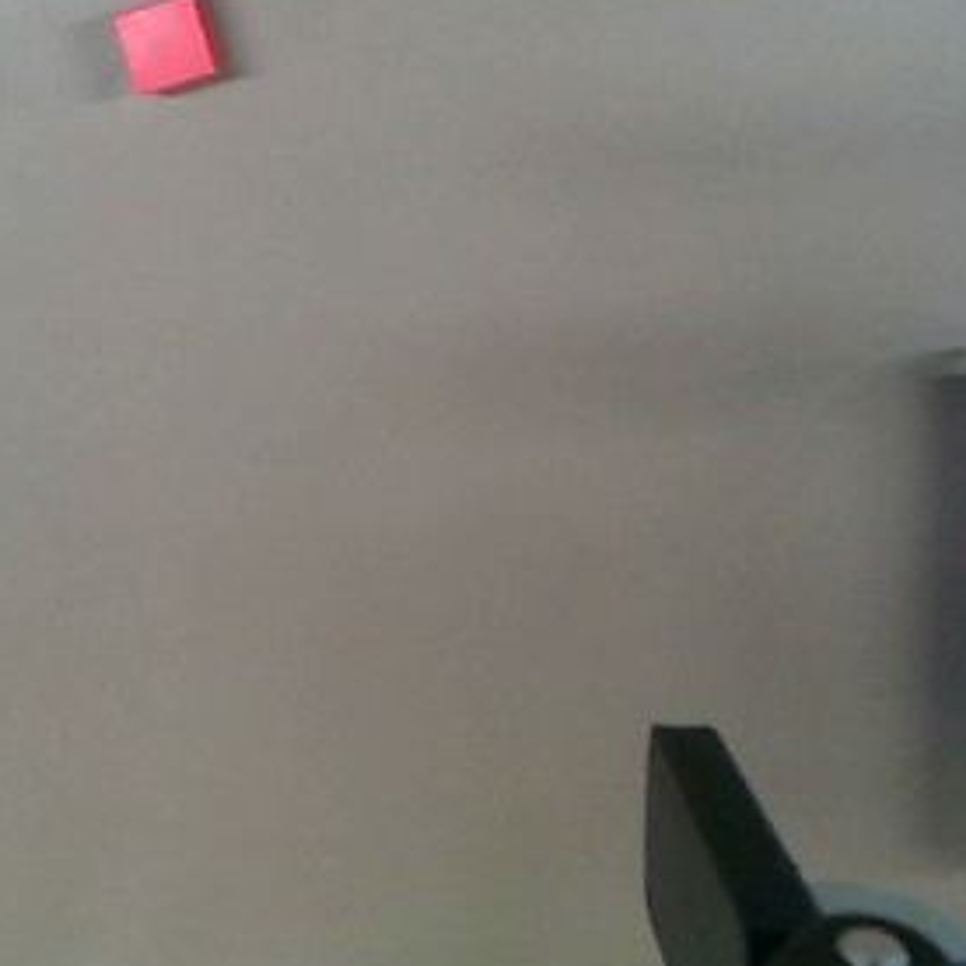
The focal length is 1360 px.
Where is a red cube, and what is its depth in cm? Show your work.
Position in the image: (166, 36)
Edges: (157, 1), (179, 89)
Apparent size = √((179 - 157)² + (89 - 1)²) = 91 px
Actual size ≈ 3.7 cm
Depth = focal length × actual size / apparent size = 1360 × 3.7 / 91 = 55.3 cm
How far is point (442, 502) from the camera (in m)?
0.644
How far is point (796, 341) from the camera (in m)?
0.628
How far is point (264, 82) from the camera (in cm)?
60.3
